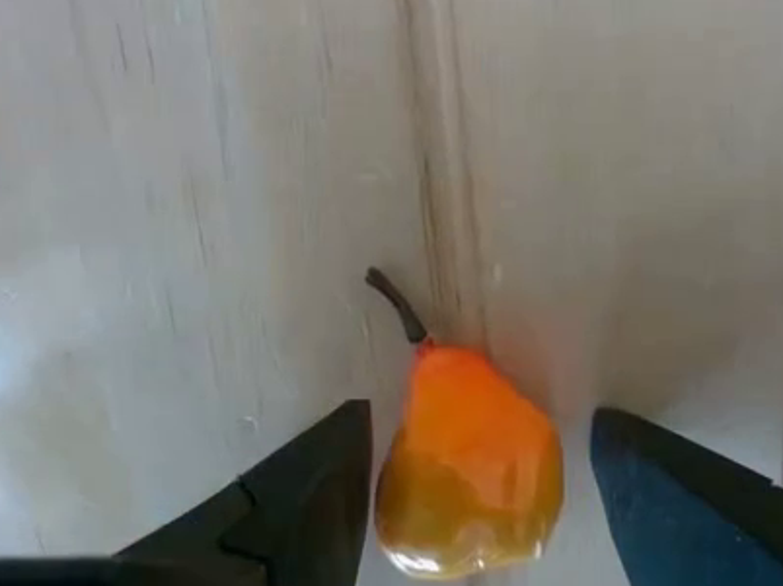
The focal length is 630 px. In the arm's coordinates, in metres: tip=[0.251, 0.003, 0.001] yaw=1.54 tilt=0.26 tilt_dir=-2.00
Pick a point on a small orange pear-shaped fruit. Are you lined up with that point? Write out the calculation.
Small orange pear-shaped fruit: pixel (468, 466)
Where the gripper would land: (486, 429)
Offset right in the image ≈ 0.000 m
Offset up in the image ≈ 0.001 m
Image right, in the arm's axes = (cos(yaw), sin(yaw)) = (cos(1.54), sin(1.54)) = (0.031, 1.000)
Image up, in the arm's axes = (-sin(yaw), cos(yaw)) = (-1.000, 0.031)
Move = offset right × image right + offset up × image up = 0.000 × (0.031, 1.000) + 0.001 × (-1.000, 0.031) = (-0.001, 0.000) m
Goal = tip + move = (0.251, 0.003) + (-0.001, 0.000) = (0.250, 0.003) m
Length of the move = √((-0.001)² + 0.000²) = 0.001 m
Lined up (within 0.02 m)? 0.001 < 0.02, so yes
